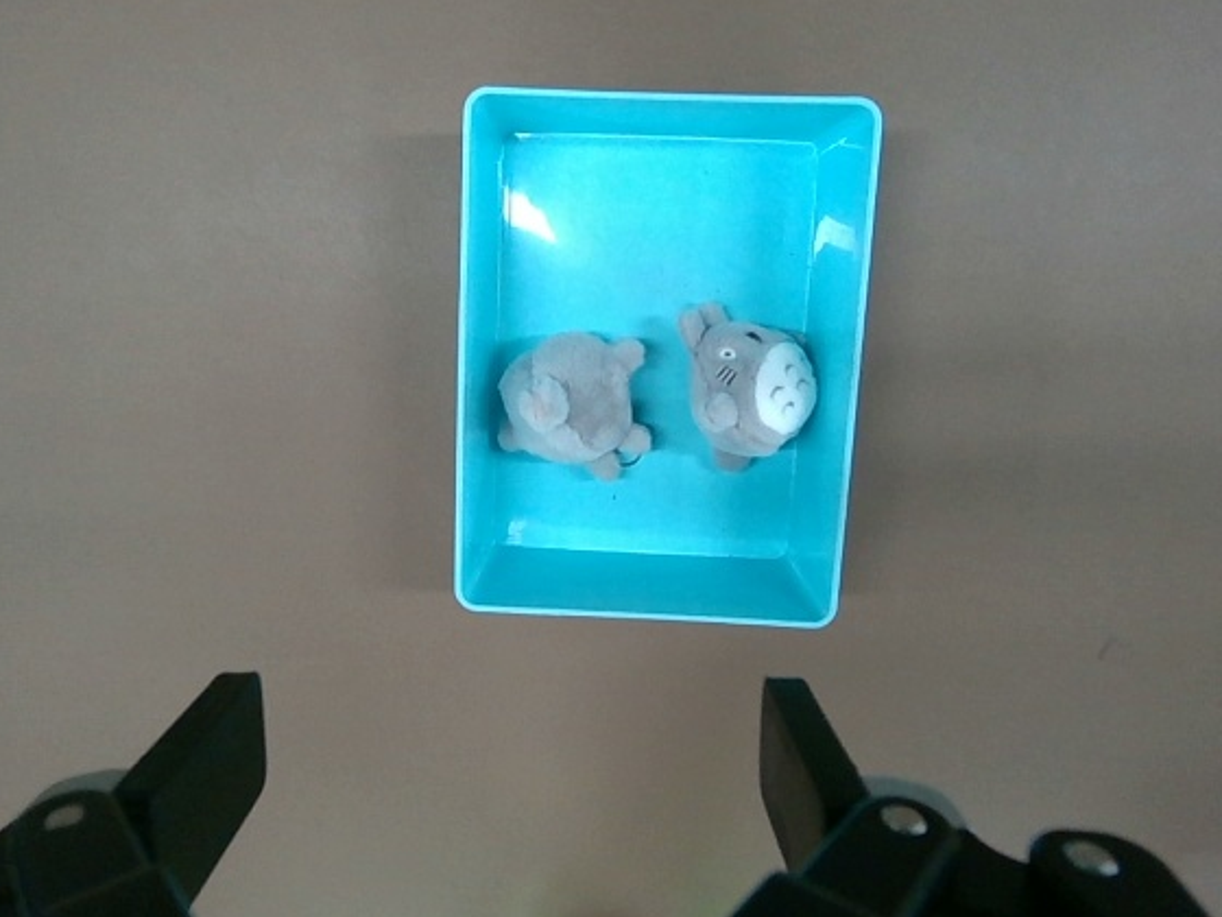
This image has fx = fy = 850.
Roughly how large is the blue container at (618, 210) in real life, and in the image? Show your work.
Physical span ~ 32.5 cm
Opposite edges: (656, 616), (673, 94)
Apparent span = sqrt((673 - 656)**2 + (616 - 94)**2) = 522 px
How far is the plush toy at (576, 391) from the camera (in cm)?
57.1
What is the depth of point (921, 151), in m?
0.583
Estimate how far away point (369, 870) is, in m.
0.686
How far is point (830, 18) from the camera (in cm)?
57.2
